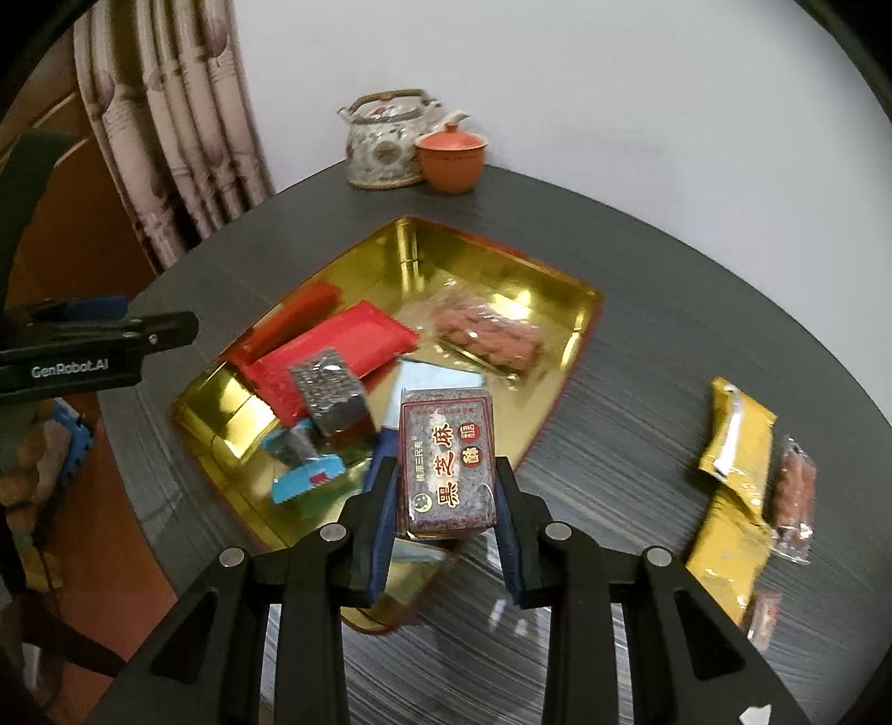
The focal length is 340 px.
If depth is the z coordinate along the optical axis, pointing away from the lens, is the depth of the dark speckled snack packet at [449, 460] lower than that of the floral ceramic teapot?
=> yes
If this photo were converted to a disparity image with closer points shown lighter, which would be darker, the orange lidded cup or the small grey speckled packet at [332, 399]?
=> the orange lidded cup
